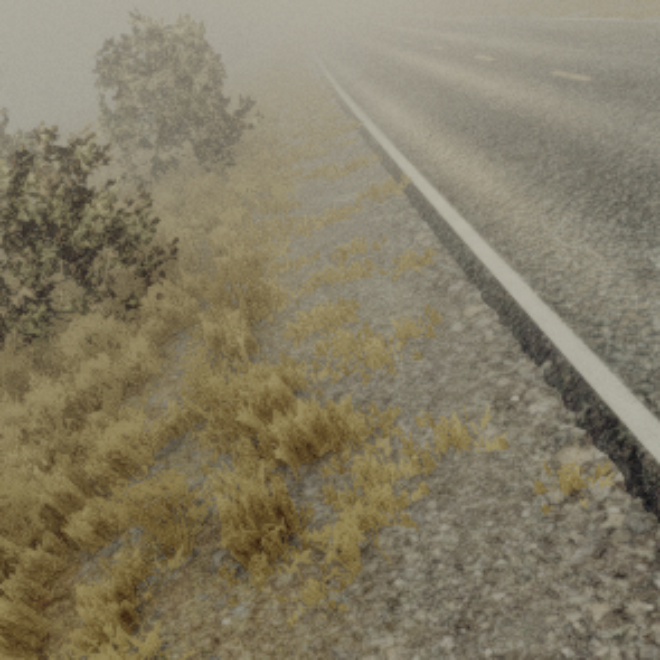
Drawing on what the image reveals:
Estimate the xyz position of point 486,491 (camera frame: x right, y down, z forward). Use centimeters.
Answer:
(96, 96, 429)

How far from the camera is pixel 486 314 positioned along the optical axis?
6.21m

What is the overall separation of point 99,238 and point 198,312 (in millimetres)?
1491

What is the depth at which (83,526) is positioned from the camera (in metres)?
5.21

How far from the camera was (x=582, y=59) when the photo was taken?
1395 centimetres

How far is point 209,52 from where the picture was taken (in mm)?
16045

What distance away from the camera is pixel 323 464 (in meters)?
5.10

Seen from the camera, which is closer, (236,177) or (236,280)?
(236,280)

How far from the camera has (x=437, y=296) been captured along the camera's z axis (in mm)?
6927

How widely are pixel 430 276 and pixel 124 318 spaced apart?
3974 mm

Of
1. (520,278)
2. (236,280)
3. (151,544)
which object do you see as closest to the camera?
(151,544)

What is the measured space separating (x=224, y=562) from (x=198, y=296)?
5.12 metres

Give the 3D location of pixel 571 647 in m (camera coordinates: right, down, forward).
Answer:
(1.10, 1.42, 3.21)

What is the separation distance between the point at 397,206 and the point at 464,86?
6.93m

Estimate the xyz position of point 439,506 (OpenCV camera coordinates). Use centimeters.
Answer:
(67, 106, 431)

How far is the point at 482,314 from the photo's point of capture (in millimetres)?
6248

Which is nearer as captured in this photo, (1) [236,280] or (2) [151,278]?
(1) [236,280]

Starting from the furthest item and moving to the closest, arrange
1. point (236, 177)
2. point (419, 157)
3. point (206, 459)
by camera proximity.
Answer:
1. point (236, 177)
2. point (419, 157)
3. point (206, 459)

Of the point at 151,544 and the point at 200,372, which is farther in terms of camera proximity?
the point at 200,372

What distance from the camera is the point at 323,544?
404 centimetres

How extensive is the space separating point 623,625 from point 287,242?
7.49 metres

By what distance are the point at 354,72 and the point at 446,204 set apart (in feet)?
58.9

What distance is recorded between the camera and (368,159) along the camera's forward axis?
13.0 m
